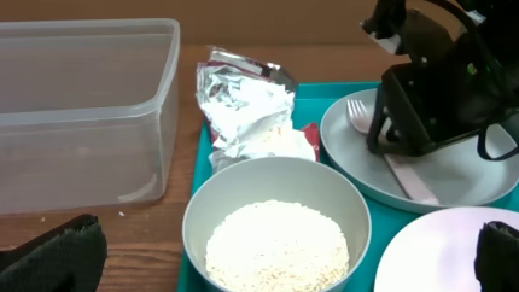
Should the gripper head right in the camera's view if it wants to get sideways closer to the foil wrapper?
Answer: no
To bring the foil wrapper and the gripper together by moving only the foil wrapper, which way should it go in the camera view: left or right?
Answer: right
